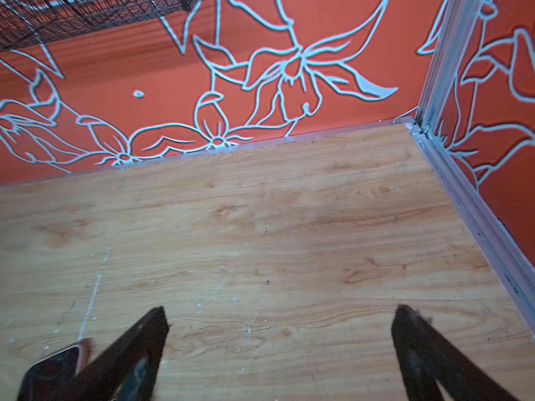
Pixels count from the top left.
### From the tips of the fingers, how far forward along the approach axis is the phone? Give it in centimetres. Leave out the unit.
10.4

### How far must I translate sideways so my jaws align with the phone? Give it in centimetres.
left 27.6

